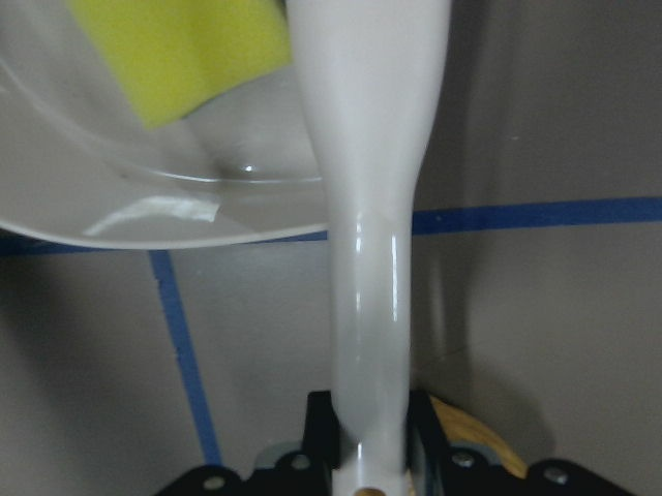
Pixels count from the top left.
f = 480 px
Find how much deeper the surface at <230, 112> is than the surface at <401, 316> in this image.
0.044 metres

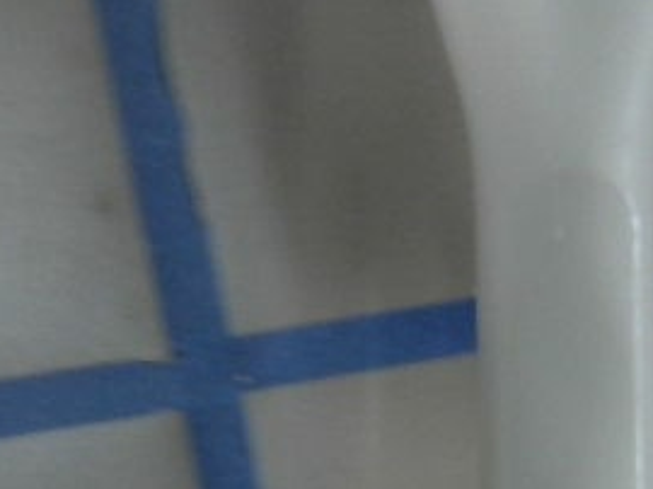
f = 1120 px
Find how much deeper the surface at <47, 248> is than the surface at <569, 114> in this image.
0.055 metres

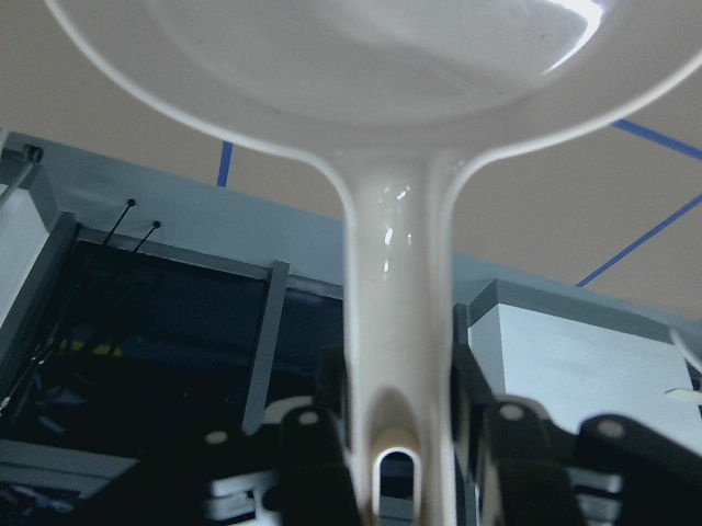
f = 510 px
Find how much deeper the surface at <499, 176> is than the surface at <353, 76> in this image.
0.297 metres

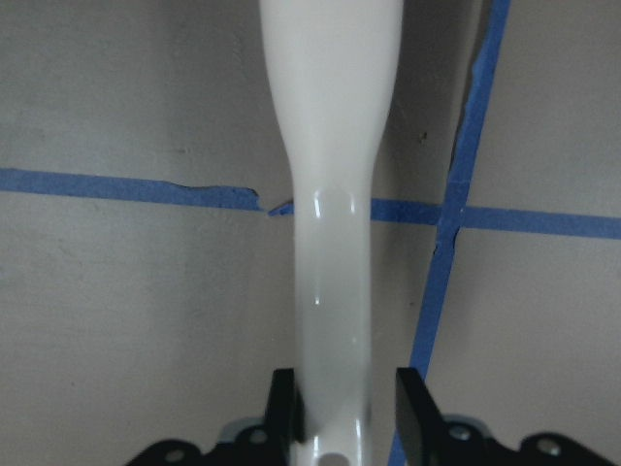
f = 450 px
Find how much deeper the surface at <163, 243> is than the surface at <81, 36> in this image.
0.033 metres

